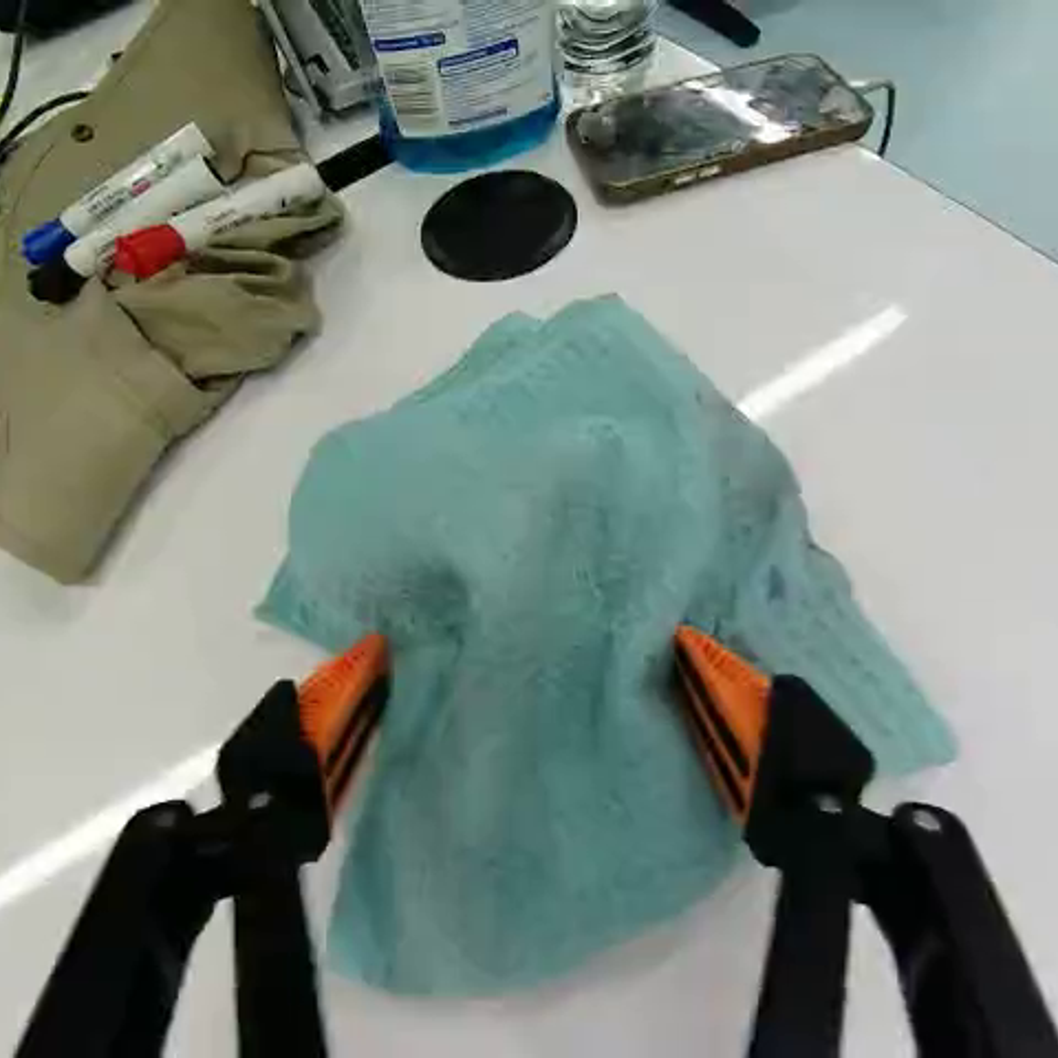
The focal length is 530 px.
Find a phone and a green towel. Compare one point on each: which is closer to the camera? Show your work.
Phone: at (724, 124), depth: about 29.7 cm
Green towel: at (558, 519), depth: about 17.2 cm
Comparison: 17.2 < 29.7
Answer: green towel
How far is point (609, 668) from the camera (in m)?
0.17
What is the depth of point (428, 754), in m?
0.16
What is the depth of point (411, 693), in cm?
16.4
